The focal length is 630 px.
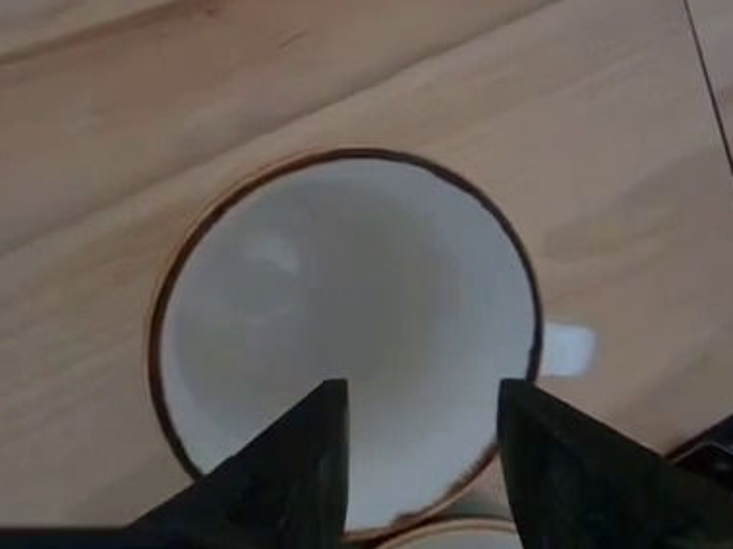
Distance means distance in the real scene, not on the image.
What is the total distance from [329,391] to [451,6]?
0.268m

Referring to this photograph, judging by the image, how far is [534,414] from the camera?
0.087 meters

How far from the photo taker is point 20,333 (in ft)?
0.764

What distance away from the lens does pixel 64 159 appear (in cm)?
27.0

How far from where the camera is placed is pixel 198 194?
0.247 metres

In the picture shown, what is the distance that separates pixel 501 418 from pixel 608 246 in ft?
0.759

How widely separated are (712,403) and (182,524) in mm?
421

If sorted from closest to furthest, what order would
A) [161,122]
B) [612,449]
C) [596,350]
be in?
[612,449] → [161,122] → [596,350]

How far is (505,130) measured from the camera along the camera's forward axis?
28.4 centimetres

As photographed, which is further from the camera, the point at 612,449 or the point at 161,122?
the point at 161,122

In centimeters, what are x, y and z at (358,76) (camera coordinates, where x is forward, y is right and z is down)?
(30.5, -0.4, -9.5)

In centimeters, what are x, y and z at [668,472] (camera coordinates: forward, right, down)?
(6.9, 3.4, 2.2)

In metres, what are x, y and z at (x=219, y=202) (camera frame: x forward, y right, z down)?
(0.242, -0.056, -0.028)

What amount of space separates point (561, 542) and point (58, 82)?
26.9cm

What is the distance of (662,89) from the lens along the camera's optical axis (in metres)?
0.306

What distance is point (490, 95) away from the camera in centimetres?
28.0

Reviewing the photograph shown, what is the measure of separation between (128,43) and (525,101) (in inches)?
6.90

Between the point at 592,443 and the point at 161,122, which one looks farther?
the point at 161,122

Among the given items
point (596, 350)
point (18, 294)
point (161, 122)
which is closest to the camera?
point (18, 294)

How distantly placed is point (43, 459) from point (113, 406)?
3.2 centimetres

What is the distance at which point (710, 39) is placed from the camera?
14.41 inches

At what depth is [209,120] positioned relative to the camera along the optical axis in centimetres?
28.6

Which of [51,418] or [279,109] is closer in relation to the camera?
[51,418]
